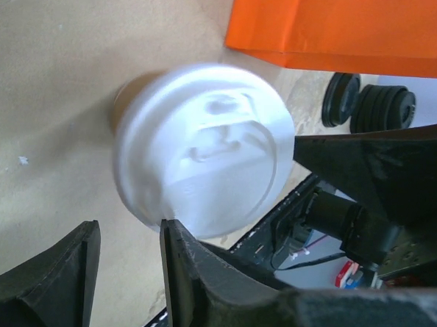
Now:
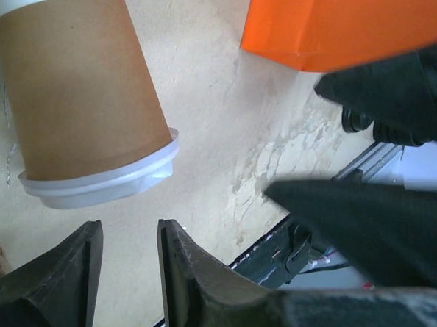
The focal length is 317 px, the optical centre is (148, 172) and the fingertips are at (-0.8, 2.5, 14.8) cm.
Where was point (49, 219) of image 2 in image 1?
[29, 231]
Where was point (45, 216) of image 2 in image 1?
[24, 229]
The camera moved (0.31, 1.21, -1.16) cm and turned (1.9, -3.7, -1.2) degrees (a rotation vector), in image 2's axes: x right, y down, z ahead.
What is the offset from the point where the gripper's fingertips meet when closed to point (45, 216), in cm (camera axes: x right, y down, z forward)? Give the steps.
Same point in image 1: (24, 229)
Lens distortion: small
Without the rotation = (24, 229) rotated by (-1.9, 3.7, 1.2) degrees = (45, 236)
Disparity in y = 236 − 216 = 20 px
Pixels from centre = 236 − 172 = 64 px
Depth = (focal length × move down − pixels from centre × move ahead) ÷ disparity = (317 × 1.21 − 64 × (-1.16)) ÷ 20 = (383.57 − (-74.24)) ÷ 20 = 457.81 ÷ 20 = 22.9 cm
Right of the camera = (x − centre x) × depth ÷ focal length = (45 − 148) × 22.9 ÷ 317 = -7.4 cm
Down from the camera = (y − centre y) × depth ÷ focal length = (216 − 172) × 22.9 ÷ 317 = 3.2 cm
From the fingertips = (right, down, depth) − fingertips = (-7.4, 3.2, 22.9) − (-0.8, 2.5, 14.8) = (-6.6, 0.7, 8.1) cm
If I closed now, would that point be between the fingertips? no
